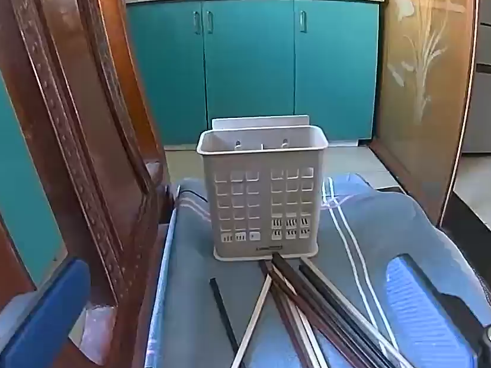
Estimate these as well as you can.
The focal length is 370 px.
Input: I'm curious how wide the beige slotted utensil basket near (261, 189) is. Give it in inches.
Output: Approx. 5 inches.
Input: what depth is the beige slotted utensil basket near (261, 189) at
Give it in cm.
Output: Approx. 41 centimeters.
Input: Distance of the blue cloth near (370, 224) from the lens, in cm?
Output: Approx. 49 centimeters.
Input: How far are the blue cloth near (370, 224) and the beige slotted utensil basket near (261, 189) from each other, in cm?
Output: Approx. 19 centimeters.
